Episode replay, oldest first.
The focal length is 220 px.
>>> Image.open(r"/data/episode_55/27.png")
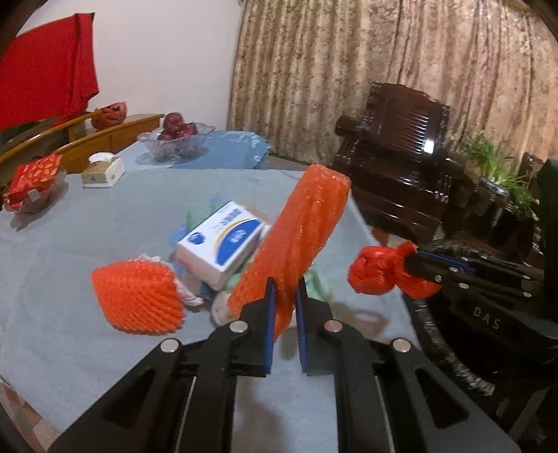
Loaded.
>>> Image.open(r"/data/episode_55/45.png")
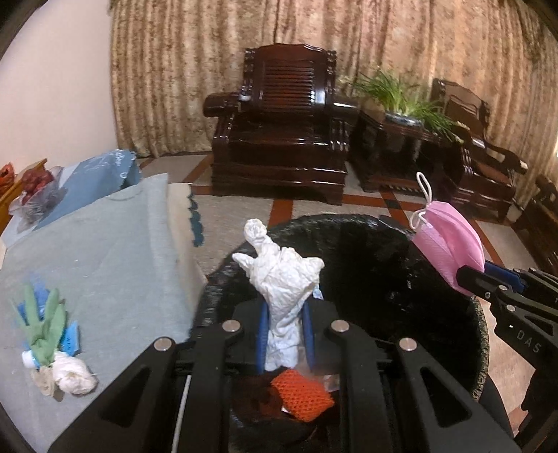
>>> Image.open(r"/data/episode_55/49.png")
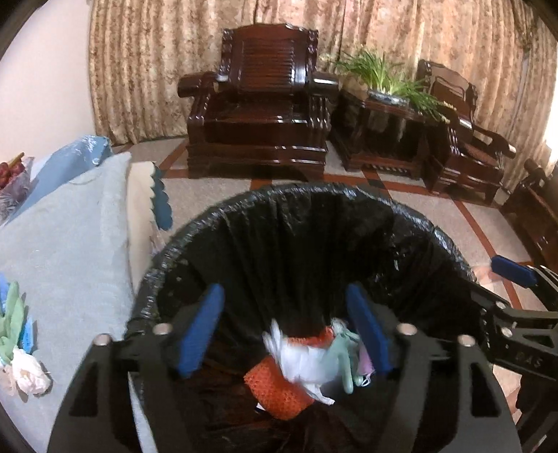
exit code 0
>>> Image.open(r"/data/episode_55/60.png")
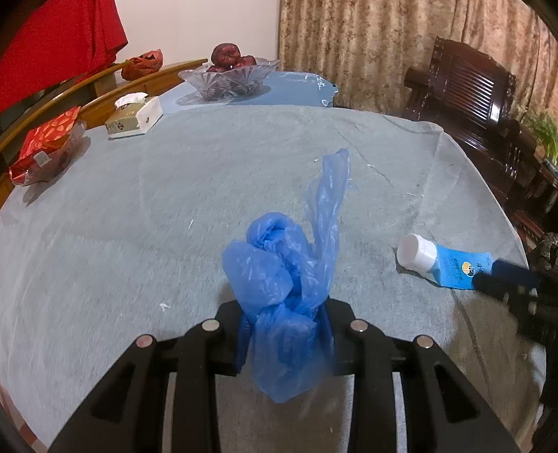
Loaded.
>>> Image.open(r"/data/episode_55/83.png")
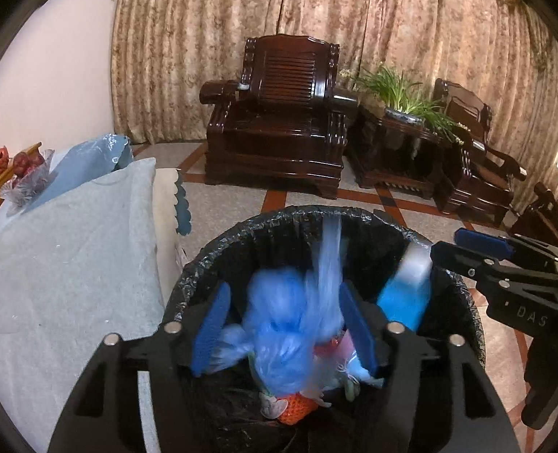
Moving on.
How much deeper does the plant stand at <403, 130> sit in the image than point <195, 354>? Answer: 107.7 centimeters.
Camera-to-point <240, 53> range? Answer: 141.1 centimeters.
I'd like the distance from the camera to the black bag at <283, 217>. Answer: 27.7 centimeters.
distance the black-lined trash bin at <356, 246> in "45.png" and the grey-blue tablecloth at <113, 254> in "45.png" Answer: 38.4 centimeters.
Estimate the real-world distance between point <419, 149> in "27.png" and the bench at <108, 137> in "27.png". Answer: 219.7 centimeters.
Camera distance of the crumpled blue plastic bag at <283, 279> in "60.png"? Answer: 9.2 centimeters.
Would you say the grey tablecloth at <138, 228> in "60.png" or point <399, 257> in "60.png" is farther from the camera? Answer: The grey tablecloth at <138, 228> in "60.png".
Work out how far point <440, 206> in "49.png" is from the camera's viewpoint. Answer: 120.2 centimeters.
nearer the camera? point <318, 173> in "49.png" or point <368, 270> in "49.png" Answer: Point <368, 270> in "49.png".
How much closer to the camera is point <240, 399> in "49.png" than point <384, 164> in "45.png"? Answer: 132.8 centimeters.
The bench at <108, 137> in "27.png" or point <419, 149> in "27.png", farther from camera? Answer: Point <419, 149> in "27.png".
